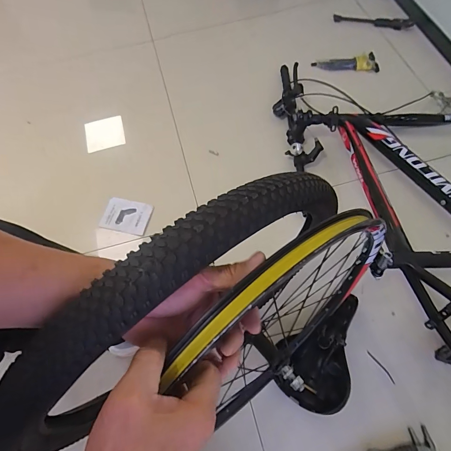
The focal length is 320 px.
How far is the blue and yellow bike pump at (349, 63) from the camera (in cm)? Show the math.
Endpoints: (310, 64), (379, 67)
Real span ≈ 21.9 cm
Span in pixels = sqrt((379 - 310)^2 + (67 - 64)^2) = 69 px
Distance from the camera = focal length * real span / span in pixels = 320 * 21.9 / 69 = 101.6 cm
